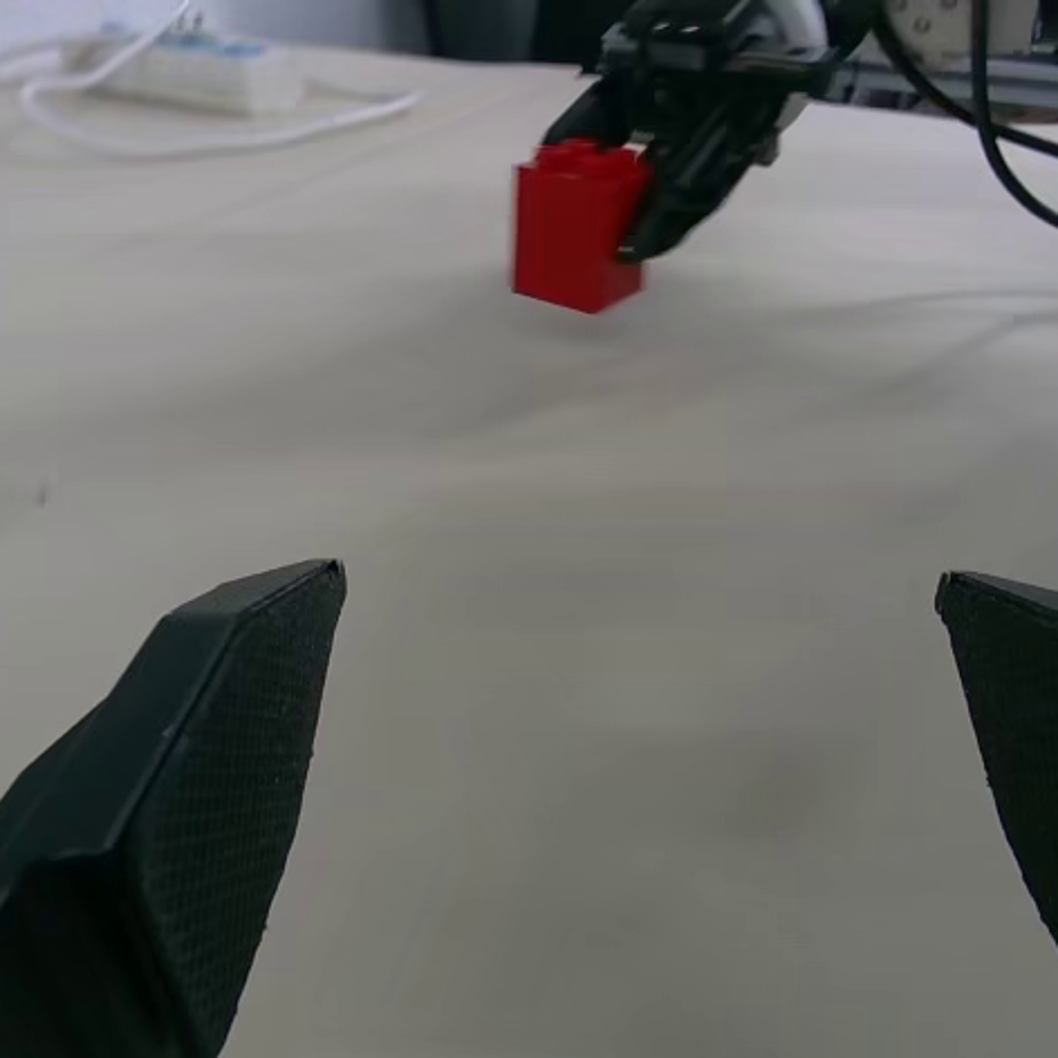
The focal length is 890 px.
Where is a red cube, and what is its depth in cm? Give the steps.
Location: (579, 191)
Opposite edges: (574, 307), (585, 141)
Size in pixels = sqrt((585 - 574)**2 + (307 - 141)**2) = 166 px
True size ~ 5.8 cm
Distance from the camera = focal length * true size / size in pixels = 890 * 5.8 / 166 = 31.1 cm
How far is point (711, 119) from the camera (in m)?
0.315
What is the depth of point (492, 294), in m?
0.341
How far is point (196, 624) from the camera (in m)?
0.074
